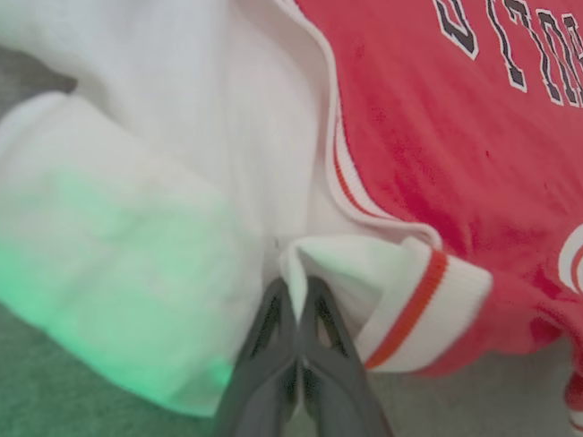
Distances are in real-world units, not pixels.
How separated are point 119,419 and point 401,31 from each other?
0.548 ft

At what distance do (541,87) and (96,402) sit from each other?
9.46 inches

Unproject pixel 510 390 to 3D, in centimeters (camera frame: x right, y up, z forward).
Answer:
(7.9, -6.2, 15.5)

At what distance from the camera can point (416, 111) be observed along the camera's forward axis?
0.535ft

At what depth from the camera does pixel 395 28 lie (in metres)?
0.177

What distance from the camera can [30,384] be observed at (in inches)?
3.36

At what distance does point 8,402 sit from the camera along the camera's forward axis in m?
0.083

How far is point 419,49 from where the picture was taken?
0.591 ft

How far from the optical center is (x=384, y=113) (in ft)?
0.517

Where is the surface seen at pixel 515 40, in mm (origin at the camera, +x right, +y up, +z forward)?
(118, 94, 227)

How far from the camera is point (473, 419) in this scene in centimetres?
14.2

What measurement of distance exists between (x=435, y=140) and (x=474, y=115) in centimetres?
3.5

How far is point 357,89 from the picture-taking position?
0.514 feet
